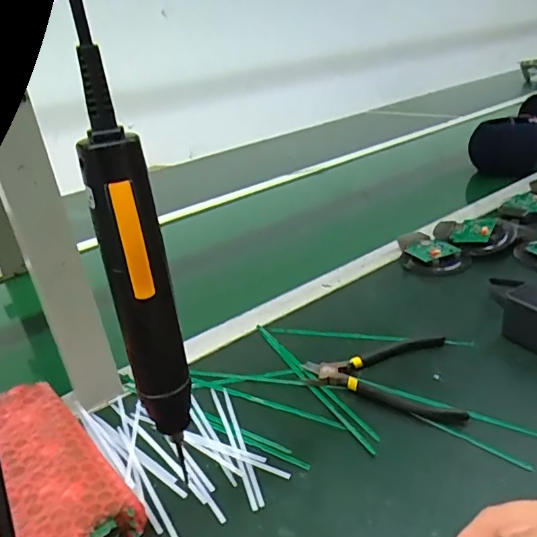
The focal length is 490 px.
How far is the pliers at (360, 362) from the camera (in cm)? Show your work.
Opposite edges: (304, 363), (444, 343)
Real size across the line of sight ≈ 13.4 cm
Size in the image = √((444 - 304)² + (363 - 343)²) = 141 px
Distance from the camera = focal length × real size / size in the image = 490 × 13.4 / 141 = 46.6 cm
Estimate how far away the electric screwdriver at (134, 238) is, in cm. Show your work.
Opposite edges: (85, 45), (185, 482)
Real size across the line of sight ≈ 24.3 cm
Size in the image = √((185 - 85)² + (482 - 45)²) = 448 px
Distance from the camera = focal length × real size / size in the image = 490 × 24.3 / 448 = 26.6 cm
